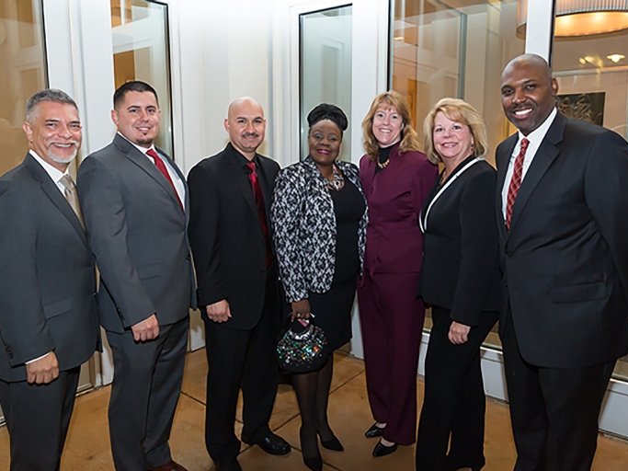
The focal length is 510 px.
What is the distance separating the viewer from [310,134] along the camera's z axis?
2.47 m

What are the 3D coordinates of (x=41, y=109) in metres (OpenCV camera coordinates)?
(-1.01, -0.46, 1.88)

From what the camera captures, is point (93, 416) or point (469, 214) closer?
point (469, 214)

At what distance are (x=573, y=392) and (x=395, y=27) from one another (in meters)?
2.71

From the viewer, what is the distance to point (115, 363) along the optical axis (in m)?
2.18

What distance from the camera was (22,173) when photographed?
1.80 m

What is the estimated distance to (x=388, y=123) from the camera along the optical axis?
2.54 meters

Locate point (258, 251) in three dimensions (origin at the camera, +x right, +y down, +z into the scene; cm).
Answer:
(-26, 8, 242)

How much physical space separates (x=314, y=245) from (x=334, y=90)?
1.96m

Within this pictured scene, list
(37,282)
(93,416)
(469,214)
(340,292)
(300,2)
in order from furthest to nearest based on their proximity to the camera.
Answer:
1. (300,2)
2. (93,416)
3. (340,292)
4. (469,214)
5. (37,282)

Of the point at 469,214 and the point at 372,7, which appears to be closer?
the point at 469,214

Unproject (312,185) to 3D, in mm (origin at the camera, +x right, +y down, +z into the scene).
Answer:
(-9, -237, 2393)

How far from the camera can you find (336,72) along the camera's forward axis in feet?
12.8

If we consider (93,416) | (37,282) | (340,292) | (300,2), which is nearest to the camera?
(37,282)

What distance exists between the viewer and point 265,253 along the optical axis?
246cm

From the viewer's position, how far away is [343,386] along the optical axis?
3.47 meters

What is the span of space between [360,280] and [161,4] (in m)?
2.49

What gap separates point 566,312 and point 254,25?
3.11m

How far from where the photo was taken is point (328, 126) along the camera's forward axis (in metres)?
2.42

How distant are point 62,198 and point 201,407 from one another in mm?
1829

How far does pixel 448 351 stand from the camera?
2.21 meters

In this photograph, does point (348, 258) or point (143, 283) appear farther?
point (348, 258)

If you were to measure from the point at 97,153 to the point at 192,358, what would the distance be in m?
2.22
